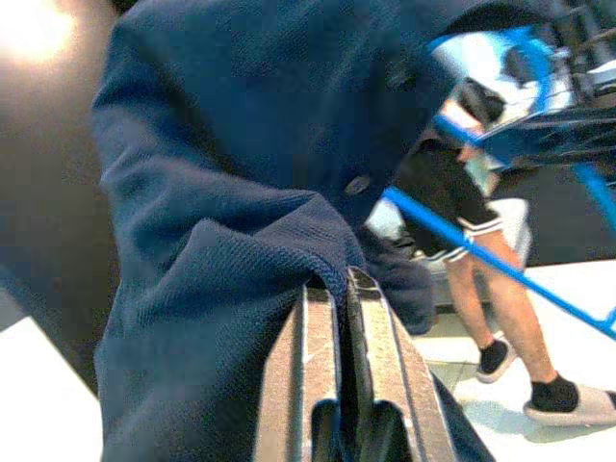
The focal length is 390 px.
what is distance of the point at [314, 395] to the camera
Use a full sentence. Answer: The camera's distance to the point at [314, 395] comes out to 2.5 inches.
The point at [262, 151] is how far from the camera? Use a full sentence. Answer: From where the picture was taken, the point at [262, 151] is about 5.5 inches away.
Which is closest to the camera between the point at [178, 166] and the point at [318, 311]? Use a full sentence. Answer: In this photo, of the point at [178, 166] and the point at [318, 311], the one closer to the camera is the point at [318, 311].
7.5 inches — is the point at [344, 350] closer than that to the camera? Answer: Yep.
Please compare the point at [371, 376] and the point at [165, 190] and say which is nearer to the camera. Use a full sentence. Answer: Of the point at [371, 376] and the point at [165, 190], nearest the camera position is the point at [371, 376].
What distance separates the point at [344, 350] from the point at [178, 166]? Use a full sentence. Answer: Taking depth into account, the point at [344, 350] and the point at [178, 166] are 3.1 inches apart.
